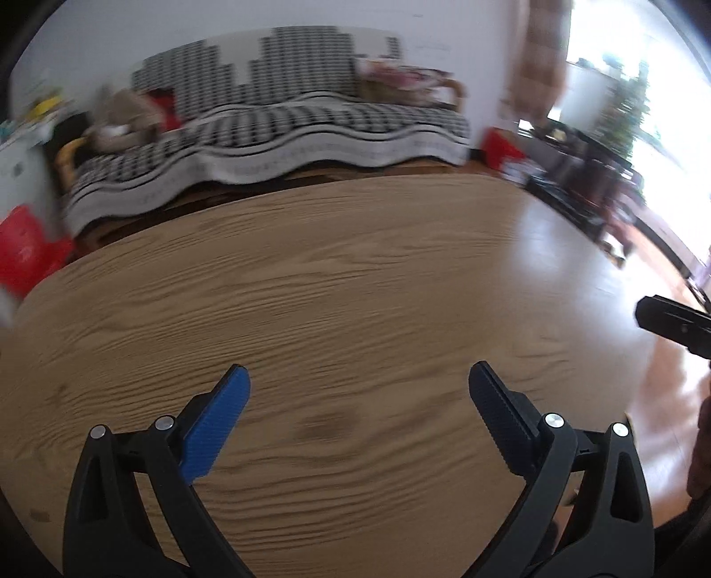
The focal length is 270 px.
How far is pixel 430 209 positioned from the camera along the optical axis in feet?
1.336

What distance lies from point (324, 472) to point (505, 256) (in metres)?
0.336

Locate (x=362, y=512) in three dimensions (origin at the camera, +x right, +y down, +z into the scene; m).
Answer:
(0.004, 0.149, 0.137)

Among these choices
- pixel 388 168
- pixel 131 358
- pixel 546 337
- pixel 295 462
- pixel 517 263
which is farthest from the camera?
pixel 388 168

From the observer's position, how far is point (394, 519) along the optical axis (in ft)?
0.439

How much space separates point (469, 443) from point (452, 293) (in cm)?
15.9

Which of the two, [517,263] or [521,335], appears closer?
[521,335]

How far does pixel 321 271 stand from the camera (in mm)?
297

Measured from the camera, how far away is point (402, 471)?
0.159 m

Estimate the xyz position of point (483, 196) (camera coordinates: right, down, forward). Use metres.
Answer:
(0.242, -0.176, 0.463)

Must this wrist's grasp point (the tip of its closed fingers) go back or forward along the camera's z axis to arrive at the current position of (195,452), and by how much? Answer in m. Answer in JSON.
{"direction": "back", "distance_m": 0.072}

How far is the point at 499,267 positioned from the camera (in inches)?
12.51

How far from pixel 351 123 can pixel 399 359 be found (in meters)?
0.854

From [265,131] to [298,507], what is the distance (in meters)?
0.914

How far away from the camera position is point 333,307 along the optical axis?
0.262 m

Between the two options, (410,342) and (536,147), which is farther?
(536,147)

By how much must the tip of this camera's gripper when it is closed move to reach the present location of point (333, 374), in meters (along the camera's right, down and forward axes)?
(-0.018, 0.034, 0.083)

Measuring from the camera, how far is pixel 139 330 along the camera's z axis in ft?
0.736

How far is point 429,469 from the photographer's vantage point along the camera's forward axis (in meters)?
0.160

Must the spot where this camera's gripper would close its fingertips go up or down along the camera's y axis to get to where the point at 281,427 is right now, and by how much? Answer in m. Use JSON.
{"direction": "down", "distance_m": 0.067}

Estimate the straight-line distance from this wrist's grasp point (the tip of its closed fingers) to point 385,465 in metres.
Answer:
0.097

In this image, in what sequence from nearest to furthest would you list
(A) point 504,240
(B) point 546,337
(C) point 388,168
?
(B) point 546,337 < (A) point 504,240 < (C) point 388,168

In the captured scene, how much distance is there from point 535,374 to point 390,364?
0.144 meters

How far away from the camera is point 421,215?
1.280ft

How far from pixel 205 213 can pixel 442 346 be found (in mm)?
396

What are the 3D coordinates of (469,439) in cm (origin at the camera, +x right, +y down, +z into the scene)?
(8.7, 11.6, 17.4)

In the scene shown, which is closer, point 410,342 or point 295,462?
point 295,462
